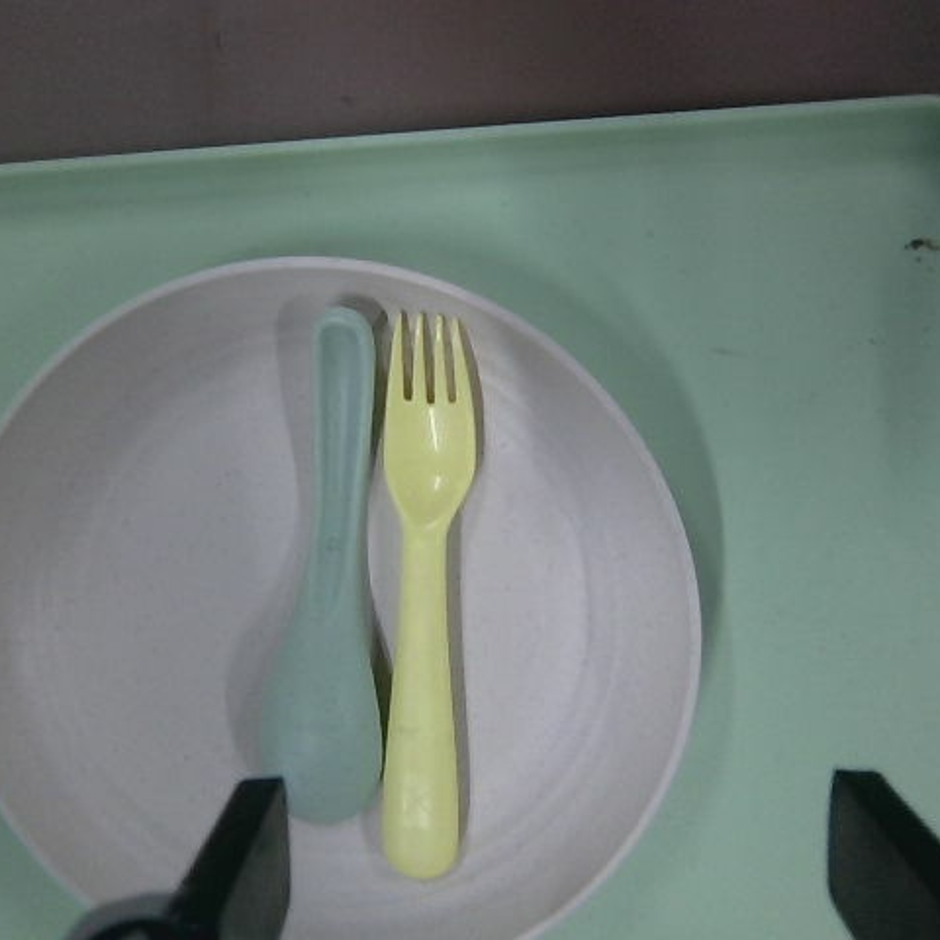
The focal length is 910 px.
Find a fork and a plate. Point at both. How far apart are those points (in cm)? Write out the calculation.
Fork: pixel (431, 435), depth ≈ 24.5 cm
Plate: pixel (132, 533), depth ≈ 25.7 cm
Difference in the image plane ≈ 9.0 cm
Depth difference = 25.7 − 24.5 = 1.2 cm
Straight-line distance = √(difference in the image plane² + depth difference²) = √(9.0² + 1.2²) = 9.1 cm
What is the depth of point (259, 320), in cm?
24.3
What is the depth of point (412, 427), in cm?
24.5
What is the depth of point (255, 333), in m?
0.24
